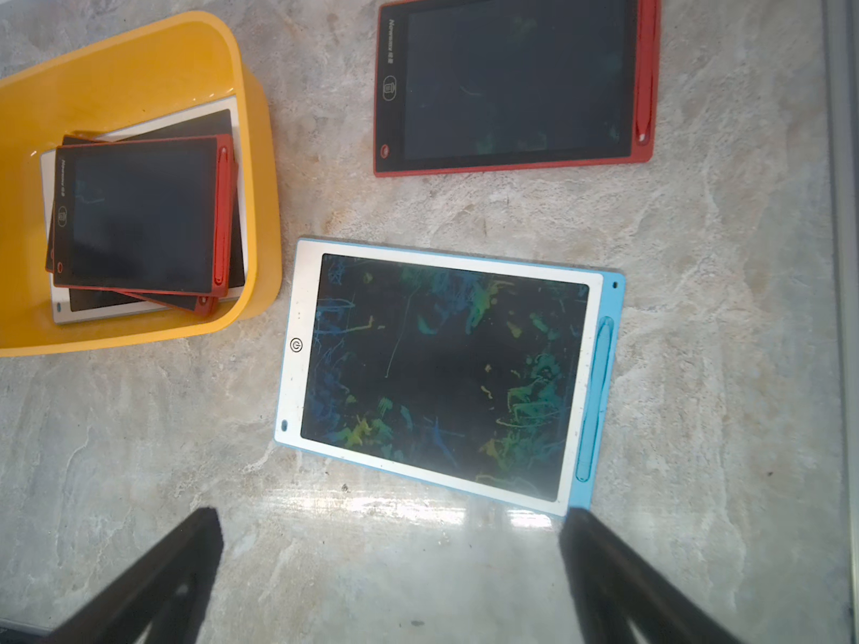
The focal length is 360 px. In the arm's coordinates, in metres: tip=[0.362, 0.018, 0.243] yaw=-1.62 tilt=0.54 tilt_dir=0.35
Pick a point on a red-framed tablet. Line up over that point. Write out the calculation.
Red-framed tablet: at (512, 83)
Spot straight below the gripper: (457, 393)
Error right in the image ≈ 0.044 m
Error up in the image ≈ 0.239 m
Image right, in the arm's axes = (cos(yaw), sin(yaw)) = (cos(-1.62), sin(-1.62)) = (-0.049, -0.999)
Image up, in the arm's axes = (-sin(yaw), cos(yaw)) = (0.999, -0.049)
Move = error right × image right + error up × image up = 0.044 × (-0.049, -0.999) + 0.239 × (0.999, -0.049) = (0.237, -0.056) m
New position = tip + move = (0.362, 0.018) + (0.237, -0.056) = (0.599, -0.038) m
Distance to move = √(0.237² + (-0.056)²) = 0.244 m
Lined up already (within 0.02 m)? 0.244 ≥ 0.02, so no
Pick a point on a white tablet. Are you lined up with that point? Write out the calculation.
White tablet: at (437, 365)
Spot straight below the gripper: (457, 393)
Error right in the image ≈ -0.017 m
Error up in the image ≈ 0.021 m
Image right, in the arm's axes = (cos(yaw), sin(yaw)) = (cos(-1.62), sin(-1.62)) = (-0.049, -0.999)
Image up, in the arm's axes = (-sin(yaw), cos(yaw)) = (0.999, -0.049)
Move = error right × image right + error up × image up = -0.017 × (-0.049, -0.999) + 0.021 × (0.999, -0.049) = (0.022, 0.016) m
New position = tip + move = (0.362, 0.018) + (0.022, 0.016) = (0.384, 0.034) m
Distance to move = √(0.022² + 0.016²) = 0.027 m
Lined up (within 0.02 m)? 0.027 ≥ 0.02, so no
